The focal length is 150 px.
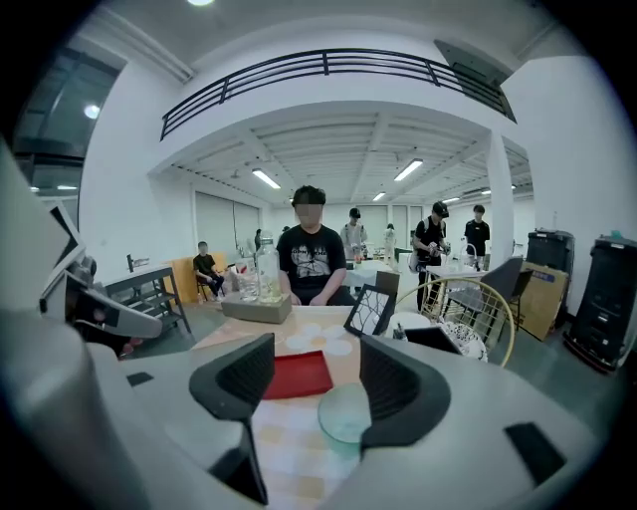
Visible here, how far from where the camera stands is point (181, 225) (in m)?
2.35

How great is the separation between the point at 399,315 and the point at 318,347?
0.696ft

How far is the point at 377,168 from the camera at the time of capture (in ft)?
10.68

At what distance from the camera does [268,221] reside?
5188mm

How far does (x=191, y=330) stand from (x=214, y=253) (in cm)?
202.3

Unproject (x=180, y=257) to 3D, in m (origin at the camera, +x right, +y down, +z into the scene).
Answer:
(-2.738, -0.038, 2.354)

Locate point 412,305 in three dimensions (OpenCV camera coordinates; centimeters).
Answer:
(149.5, 73.4, 212.2)

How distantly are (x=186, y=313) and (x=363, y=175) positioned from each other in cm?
476.4

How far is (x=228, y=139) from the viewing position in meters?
1.74

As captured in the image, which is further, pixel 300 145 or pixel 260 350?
pixel 300 145

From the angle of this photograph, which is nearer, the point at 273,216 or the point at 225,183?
the point at 225,183

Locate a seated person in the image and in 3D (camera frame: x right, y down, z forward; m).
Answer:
[311, 262], at (-0.053, 0.021, 0.994)

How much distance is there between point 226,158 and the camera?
2.25m

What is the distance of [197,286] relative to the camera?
256.1 cm

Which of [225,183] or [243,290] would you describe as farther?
[225,183]

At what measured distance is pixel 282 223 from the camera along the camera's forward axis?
5218 mm

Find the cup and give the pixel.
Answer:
[348, 417]

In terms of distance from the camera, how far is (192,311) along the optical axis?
6.642 ft

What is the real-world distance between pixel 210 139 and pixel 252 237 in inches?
141.07
